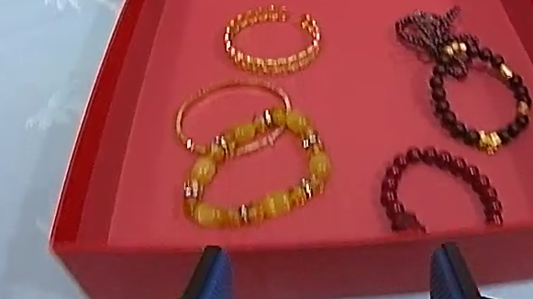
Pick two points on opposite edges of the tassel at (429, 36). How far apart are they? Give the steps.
Real size ≈ 3.5 cm
Edges: (399, 40), (455, 33)
Size in the image = √((455 − 399)² + (40 − 33)²) = 56 px
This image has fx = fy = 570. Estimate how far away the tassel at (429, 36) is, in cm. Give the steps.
Depth = focal length × real size ÷ size in the image = 570 × 3.5 ÷ 56 = 35.6 cm
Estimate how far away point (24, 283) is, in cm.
22.7
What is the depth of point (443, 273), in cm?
10.9
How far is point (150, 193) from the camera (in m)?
0.265
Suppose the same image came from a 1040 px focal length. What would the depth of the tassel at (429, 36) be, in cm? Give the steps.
Depth = focal length × real size ÷ size in the image = 1040 × 3.5 ÷ 56 = 65.0 cm
